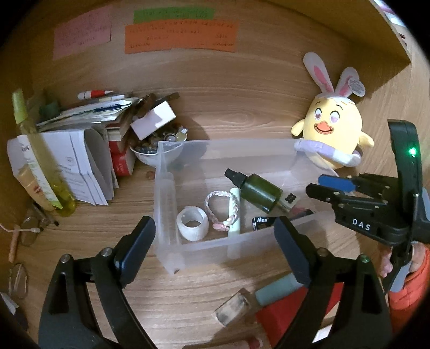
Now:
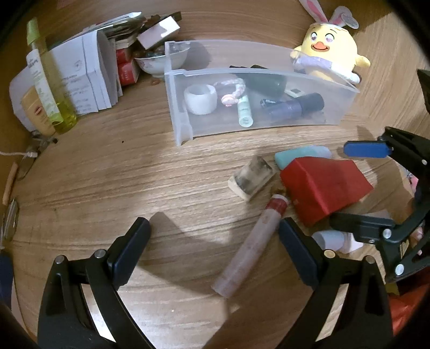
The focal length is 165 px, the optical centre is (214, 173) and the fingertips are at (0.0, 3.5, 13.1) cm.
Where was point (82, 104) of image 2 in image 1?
[79, 193]
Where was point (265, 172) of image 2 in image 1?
[242, 308]
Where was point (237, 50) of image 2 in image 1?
[234, 148]
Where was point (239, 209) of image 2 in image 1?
[219, 332]
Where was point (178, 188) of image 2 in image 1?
[172, 313]
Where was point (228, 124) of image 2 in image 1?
[217, 255]
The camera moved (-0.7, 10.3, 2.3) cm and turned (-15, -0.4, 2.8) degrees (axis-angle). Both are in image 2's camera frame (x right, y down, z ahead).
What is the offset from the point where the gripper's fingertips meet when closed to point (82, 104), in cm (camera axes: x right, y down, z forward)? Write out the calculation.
In image 1: (79, 193)
Lens distortion: too large to triangulate
Estimated depth: about 18.5 cm
Right of the camera: about -21.4 cm
Down from the camera: about -11.2 cm
From the fingertips = (right, down, depth) - fingertips = (-21.4, -11.2, 18.5) - (0.0, 3.5, 13.1) = (-21.4, -14.7, 5.4) cm
Would the fingertips close on that exact spot? no
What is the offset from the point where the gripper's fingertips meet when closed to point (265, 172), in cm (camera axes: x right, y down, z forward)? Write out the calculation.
In image 1: (242, 308)
Lens distortion: too large to triangulate
Estimated depth: about 13.6 cm
Right of the camera = (x - centre x) * depth / focal length = (265 - 214) * 13.6 / 165 = 4.2 cm
Down from the camera = (y - centre y) * depth / focal length = (172 - 173) * 13.6 / 165 = -0.1 cm
From the fingertips = (right, down, depth) - fingertips = (4.2, -0.1, 13.6) - (0.0, 3.5, 13.1) = (4.2, -3.6, 0.5) cm
Would the fingertips close on that exact spot? no
